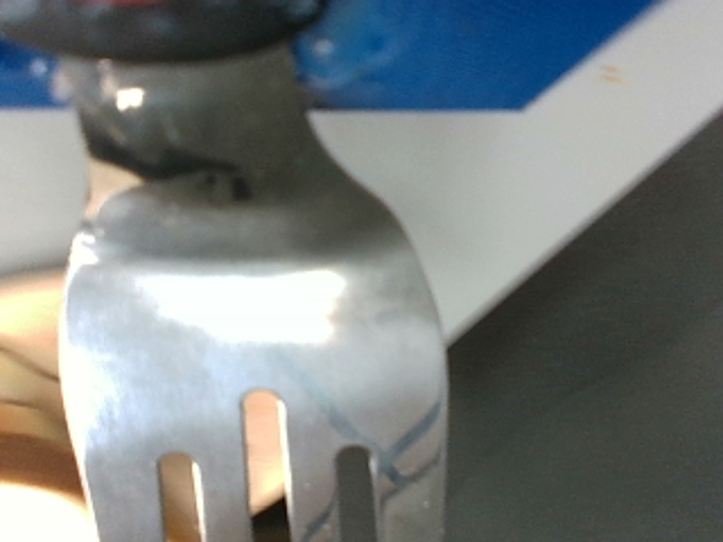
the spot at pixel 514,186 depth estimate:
22 centimeters
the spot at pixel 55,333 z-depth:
19 centimeters
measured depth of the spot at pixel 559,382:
40 centimeters
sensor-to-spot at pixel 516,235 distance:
23 centimeters
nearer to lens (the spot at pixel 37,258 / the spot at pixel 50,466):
The spot at pixel 50,466
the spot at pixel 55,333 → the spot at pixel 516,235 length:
14 centimeters
